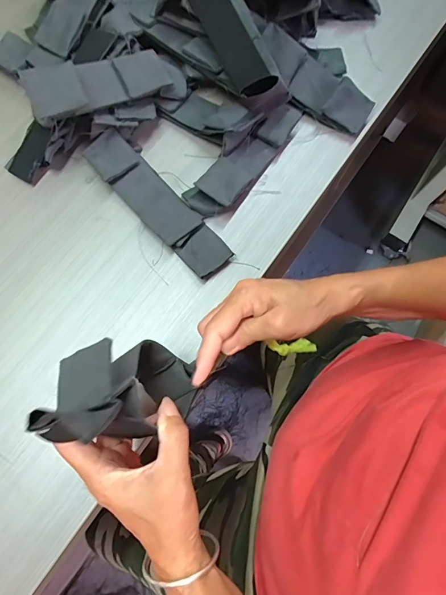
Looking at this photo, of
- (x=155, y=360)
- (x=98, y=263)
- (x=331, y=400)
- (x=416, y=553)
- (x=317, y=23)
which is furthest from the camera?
(x=317, y=23)

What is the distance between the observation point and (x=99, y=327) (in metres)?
0.367

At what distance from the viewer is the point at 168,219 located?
0.383 m

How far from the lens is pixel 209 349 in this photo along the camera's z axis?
0.274m

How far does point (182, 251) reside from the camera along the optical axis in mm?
385

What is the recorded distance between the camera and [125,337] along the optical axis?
363 mm

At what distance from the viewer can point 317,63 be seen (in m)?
0.420

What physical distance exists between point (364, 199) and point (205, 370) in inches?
45.43

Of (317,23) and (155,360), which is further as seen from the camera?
(317,23)

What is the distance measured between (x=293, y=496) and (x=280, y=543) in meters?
0.049

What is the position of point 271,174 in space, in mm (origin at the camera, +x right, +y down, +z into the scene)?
(56, -143, 419)

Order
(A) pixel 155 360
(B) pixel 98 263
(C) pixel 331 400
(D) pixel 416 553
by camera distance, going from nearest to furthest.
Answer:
1. (D) pixel 416 553
2. (A) pixel 155 360
3. (C) pixel 331 400
4. (B) pixel 98 263

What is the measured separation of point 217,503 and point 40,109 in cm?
47.9

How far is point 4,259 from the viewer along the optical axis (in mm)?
383

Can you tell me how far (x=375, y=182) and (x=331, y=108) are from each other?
894 millimetres

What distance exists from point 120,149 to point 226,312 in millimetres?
234

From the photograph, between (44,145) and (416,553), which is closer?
(416,553)

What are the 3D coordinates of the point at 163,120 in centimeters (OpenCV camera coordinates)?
(-7.0, -21.0, 42.9)

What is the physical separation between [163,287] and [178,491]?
19.9cm

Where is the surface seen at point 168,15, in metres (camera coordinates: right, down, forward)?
(-0.062, -0.318, 0.408)

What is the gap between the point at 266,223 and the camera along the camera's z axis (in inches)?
15.87

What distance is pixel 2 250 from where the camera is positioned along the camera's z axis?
385mm

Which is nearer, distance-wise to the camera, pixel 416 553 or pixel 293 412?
pixel 416 553
